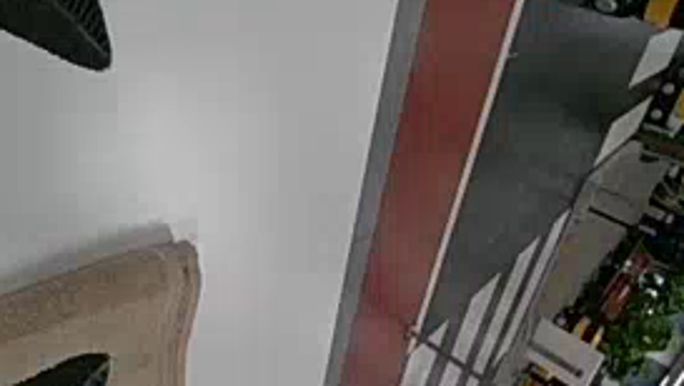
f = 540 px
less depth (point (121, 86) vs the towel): point (121, 86)
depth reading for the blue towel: no blue towel visible
